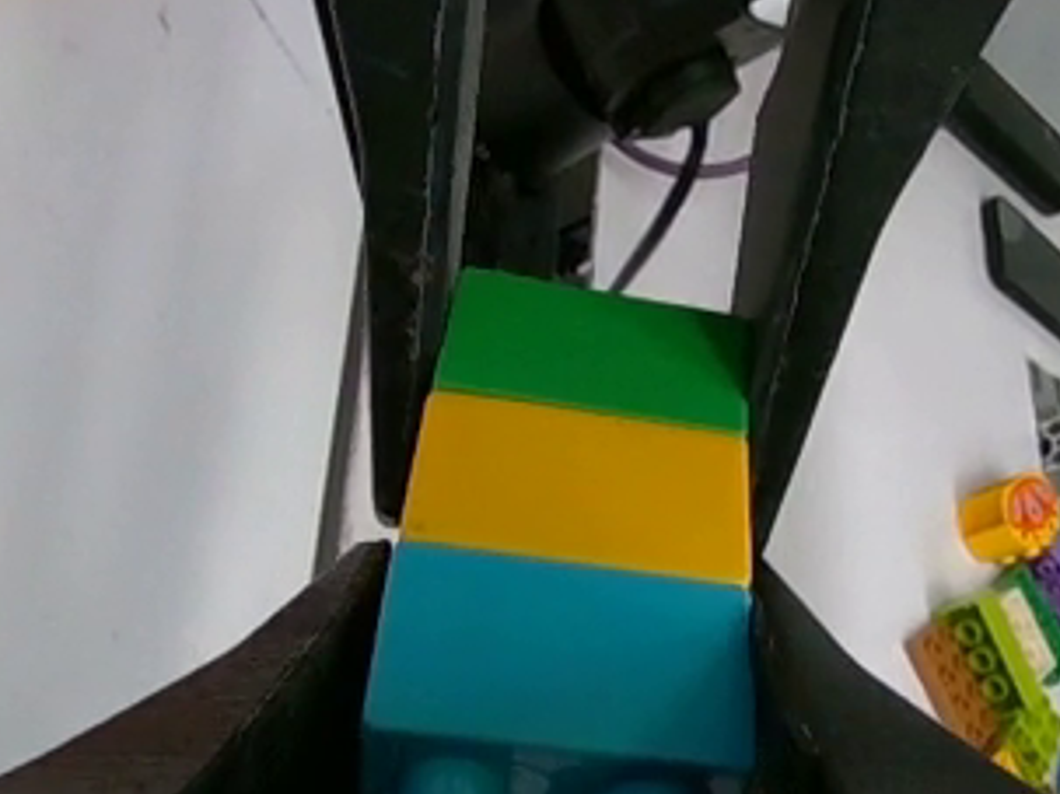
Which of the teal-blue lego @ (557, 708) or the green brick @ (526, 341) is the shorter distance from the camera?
The closer one is the teal-blue lego.

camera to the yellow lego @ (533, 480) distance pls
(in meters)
The depth is 0.124 meters.

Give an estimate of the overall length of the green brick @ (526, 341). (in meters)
I'd put the green brick @ (526, 341) at 0.030 meters.

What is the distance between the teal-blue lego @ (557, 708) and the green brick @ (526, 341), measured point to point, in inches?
Somewhere around 1.7 inches.

